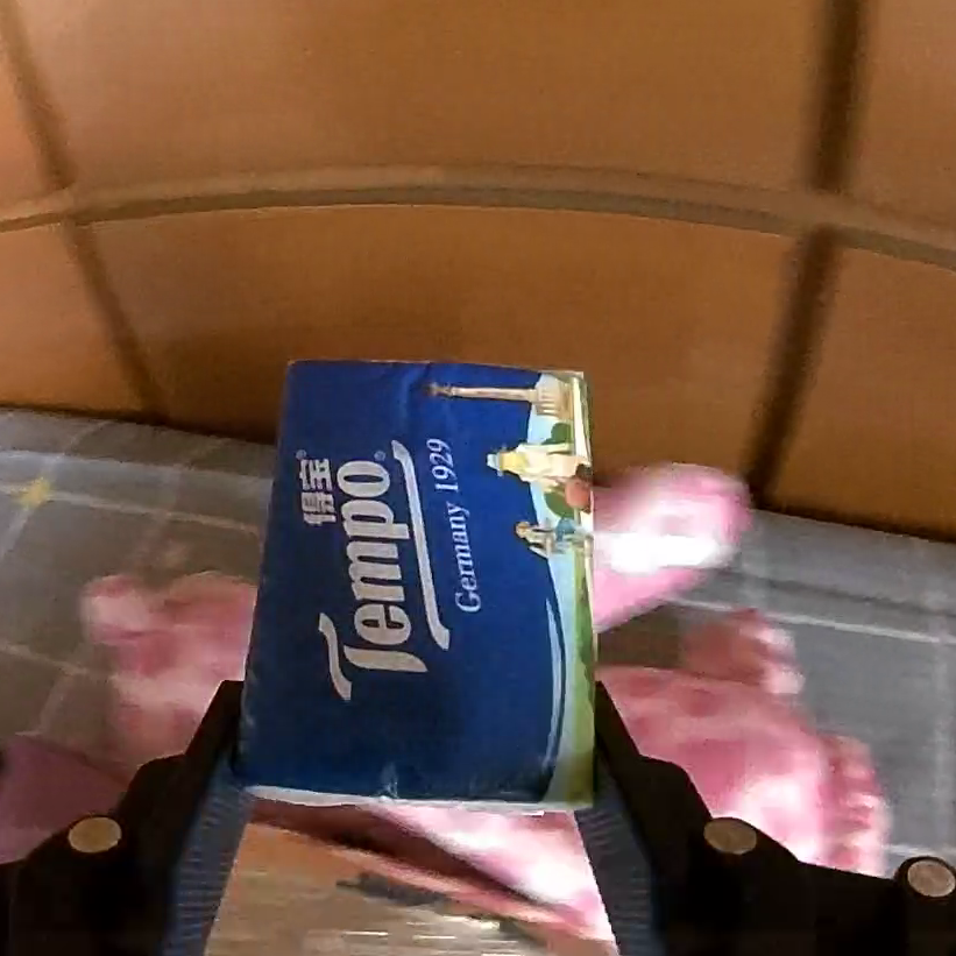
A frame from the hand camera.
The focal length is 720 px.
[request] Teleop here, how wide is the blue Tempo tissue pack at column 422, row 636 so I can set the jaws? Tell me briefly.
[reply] Approximately 5.0 cm.
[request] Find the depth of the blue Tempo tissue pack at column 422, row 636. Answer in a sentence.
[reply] That's 10.3 cm.
